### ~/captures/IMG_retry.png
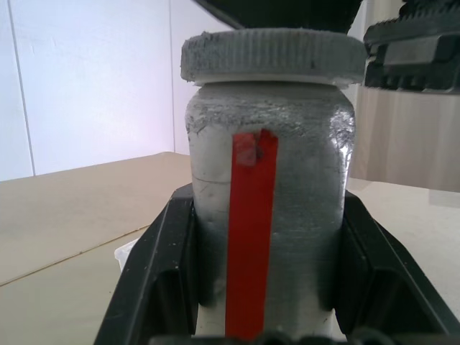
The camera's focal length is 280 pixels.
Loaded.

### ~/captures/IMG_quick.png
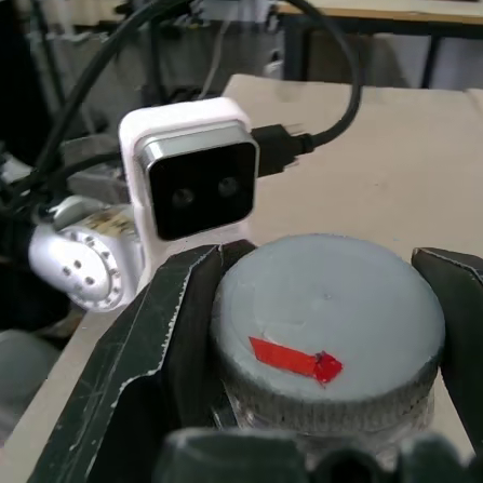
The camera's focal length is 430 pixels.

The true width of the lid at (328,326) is 4 cm.
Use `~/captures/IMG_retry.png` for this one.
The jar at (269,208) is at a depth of 6 cm.
